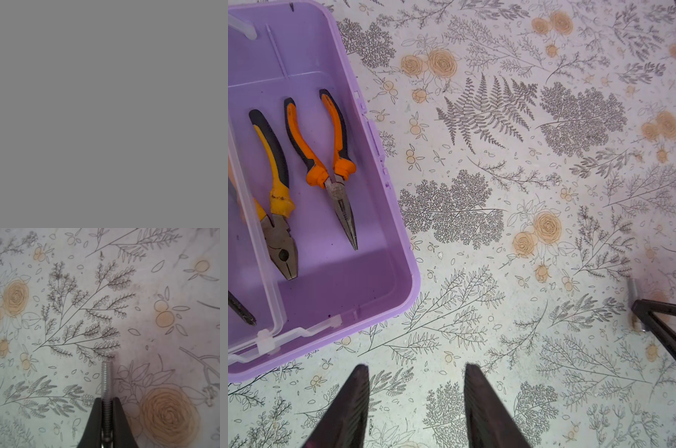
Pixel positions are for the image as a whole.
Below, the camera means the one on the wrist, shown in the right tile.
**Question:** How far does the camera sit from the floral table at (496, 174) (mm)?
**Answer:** 327

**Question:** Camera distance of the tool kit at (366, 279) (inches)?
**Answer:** 9.7

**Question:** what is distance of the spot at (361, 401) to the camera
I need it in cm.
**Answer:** 7.4

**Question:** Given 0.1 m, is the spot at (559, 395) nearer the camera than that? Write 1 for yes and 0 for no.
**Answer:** 0

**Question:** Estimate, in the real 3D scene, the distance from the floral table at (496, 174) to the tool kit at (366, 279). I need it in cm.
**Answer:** 19.8

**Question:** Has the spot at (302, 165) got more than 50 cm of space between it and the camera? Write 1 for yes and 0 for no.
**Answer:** 0

